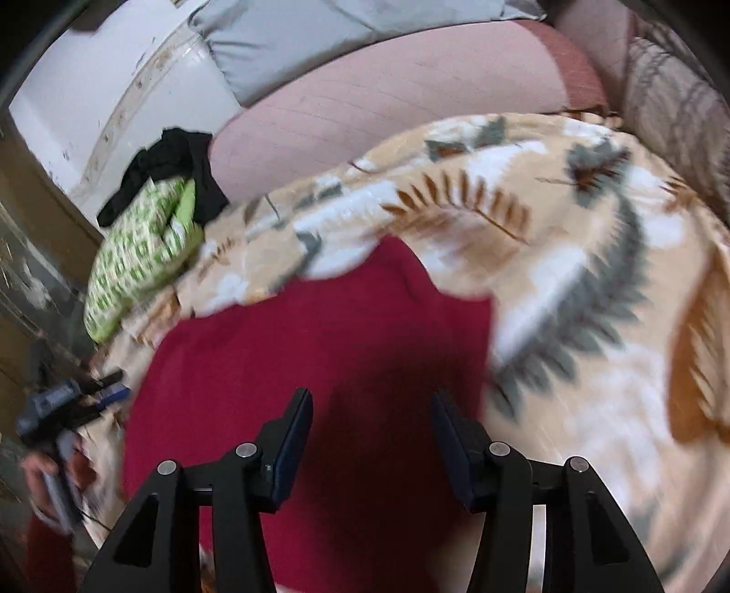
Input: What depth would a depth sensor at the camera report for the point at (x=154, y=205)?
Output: 416 mm
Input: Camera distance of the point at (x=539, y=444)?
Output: 124 mm
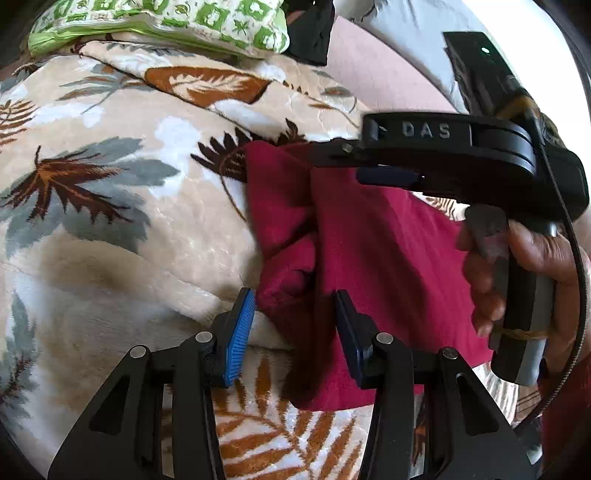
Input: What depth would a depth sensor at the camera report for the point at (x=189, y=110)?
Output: 185 mm
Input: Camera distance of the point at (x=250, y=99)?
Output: 246 mm
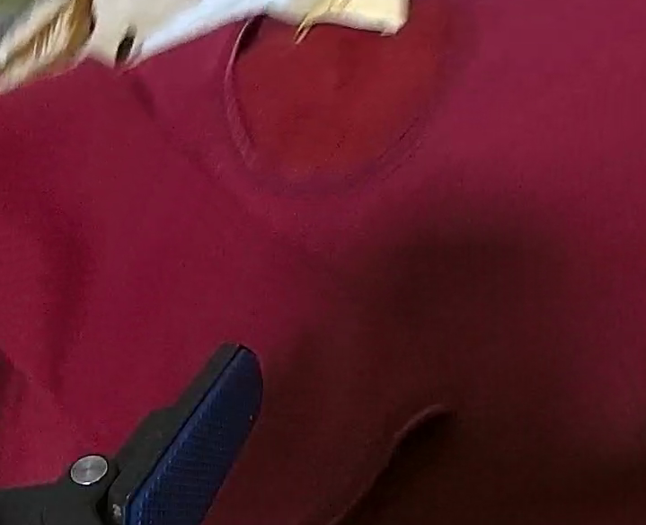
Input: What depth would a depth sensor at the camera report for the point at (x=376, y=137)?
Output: 192 mm
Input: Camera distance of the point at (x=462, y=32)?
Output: 192 mm
